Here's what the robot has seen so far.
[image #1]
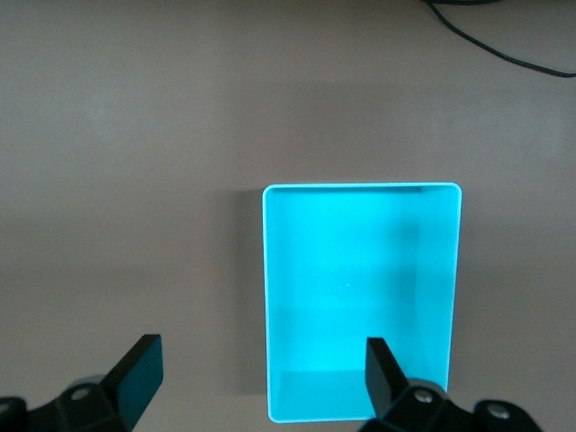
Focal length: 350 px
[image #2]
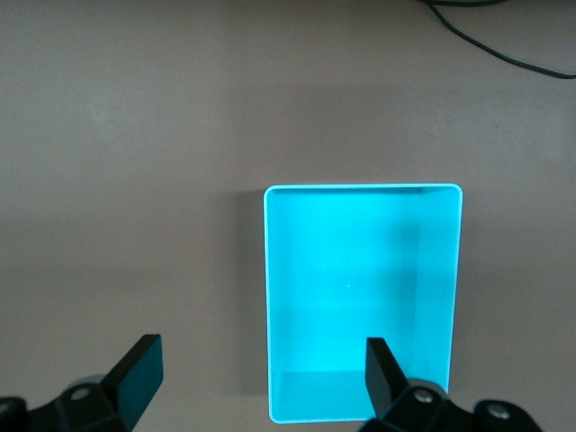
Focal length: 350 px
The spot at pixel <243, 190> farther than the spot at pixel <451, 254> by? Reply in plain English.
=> Roughly 7 centimetres.
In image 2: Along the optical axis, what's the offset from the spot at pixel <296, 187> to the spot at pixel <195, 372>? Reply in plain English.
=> The gap is 14 centimetres.
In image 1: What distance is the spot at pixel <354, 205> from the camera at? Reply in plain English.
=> About 52 centimetres from the camera.
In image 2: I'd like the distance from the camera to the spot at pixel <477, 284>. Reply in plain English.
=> It's roughly 55 centimetres from the lens.
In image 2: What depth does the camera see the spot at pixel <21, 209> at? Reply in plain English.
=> Around 51 centimetres.
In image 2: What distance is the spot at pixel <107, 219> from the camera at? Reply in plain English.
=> Roughly 52 centimetres.
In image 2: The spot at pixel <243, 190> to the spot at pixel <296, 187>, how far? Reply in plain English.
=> About 13 centimetres apart.
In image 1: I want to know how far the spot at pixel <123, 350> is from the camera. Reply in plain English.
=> Approximately 55 centimetres.
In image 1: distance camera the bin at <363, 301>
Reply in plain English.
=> Somewhere near 54 centimetres.
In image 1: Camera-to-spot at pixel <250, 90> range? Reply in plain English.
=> 49 centimetres.
